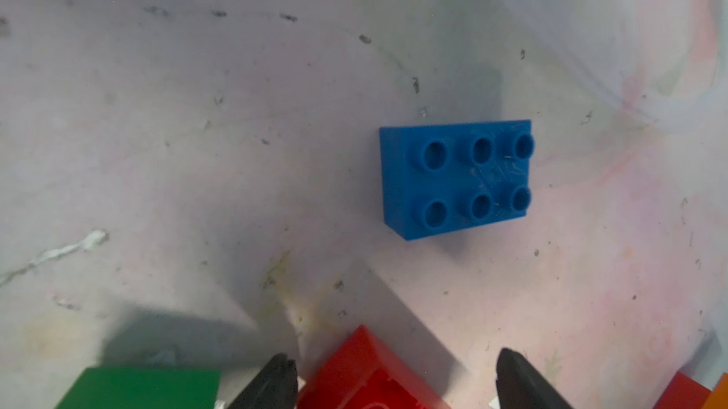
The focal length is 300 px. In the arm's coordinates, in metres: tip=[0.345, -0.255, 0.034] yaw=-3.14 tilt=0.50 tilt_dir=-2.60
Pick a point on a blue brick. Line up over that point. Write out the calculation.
Blue brick: at (453, 170)
Going straight down, the gripper lands at: (378, 328)
Gap right in the image ≈ 0.016 m
Gap up in the image ≈ 0.056 m
Image right, in the arm's axes = (cos(yaw), sin(yaw)) = (cos(-3.14), sin(-3.14)) = (-1.000, -0.002)
Image up, in the arm's axes = (-sin(yaw), cos(yaw)) = (0.002, -1.000)
Move = gap right × image right + gap up × image up = 0.016 × (-1.000, -0.002) + 0.056 × (0.002, -1.000) = (-0.016, -0.056) m
New position = tip + move = (0.345, -0.255) + (-0.016, -0.056) = (0.329, -0.311) m
Length of the move = √((-0.016)² + (-0.056)²) = 0.058 m
Lined up before moving (within 0.02 m)? 0.058 ≥ 0.02, so no
